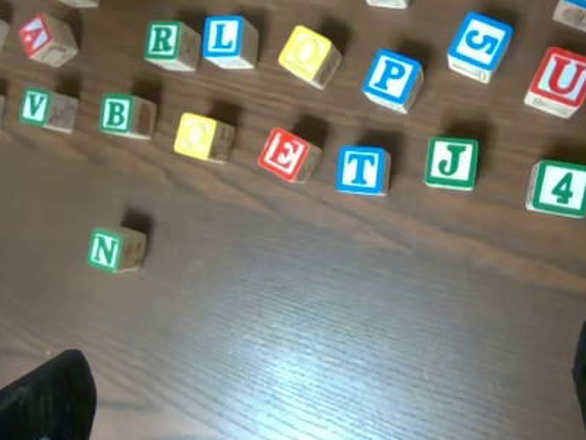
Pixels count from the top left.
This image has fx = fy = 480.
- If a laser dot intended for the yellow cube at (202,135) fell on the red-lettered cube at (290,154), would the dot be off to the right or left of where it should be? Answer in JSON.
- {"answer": "right"}
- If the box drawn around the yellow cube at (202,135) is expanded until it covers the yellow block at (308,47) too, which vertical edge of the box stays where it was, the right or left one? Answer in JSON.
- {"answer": "left"}
